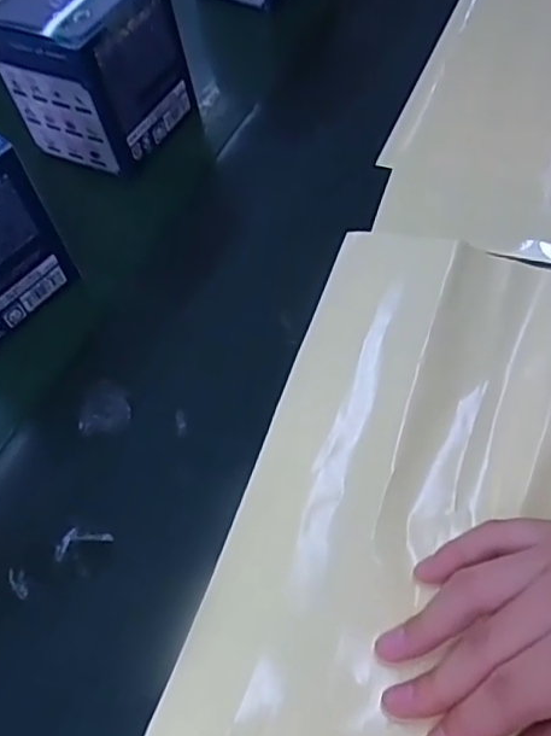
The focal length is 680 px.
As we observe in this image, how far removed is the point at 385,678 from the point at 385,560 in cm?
4.3

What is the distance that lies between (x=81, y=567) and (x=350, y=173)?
26.1 centimetres

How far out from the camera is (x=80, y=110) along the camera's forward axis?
39.3 cm

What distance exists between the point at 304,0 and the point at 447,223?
39.2 centimetres

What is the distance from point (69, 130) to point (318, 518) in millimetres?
285

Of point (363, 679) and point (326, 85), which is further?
point (326, 85)

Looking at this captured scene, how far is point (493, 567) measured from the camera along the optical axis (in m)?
0.242

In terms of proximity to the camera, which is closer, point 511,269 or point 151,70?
point 511,269

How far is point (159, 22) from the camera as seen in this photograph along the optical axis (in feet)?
1.311

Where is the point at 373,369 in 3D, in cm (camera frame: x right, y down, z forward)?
(4.4, 0.1, 30.8)

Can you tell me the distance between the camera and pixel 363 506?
0.921ft

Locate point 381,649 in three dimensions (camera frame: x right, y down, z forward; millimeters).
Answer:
(39, 103, 254)

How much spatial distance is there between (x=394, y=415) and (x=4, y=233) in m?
0.208

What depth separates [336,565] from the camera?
27.5 centimetres

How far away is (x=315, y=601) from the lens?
10.73 inches

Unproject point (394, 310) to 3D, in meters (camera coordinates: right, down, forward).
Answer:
(0.056, -0.027, 0.323)

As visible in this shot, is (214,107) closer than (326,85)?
Yes

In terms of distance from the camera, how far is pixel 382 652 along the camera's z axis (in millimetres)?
253

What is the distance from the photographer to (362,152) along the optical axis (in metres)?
0.409

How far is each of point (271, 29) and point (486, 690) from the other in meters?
0.480

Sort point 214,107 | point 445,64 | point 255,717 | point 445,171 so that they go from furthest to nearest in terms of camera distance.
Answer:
point 445,64
point 445,171
point 214,107
point 255,717

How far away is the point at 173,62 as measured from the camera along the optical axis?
42.2cm

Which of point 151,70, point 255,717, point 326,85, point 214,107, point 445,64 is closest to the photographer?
point 255,717
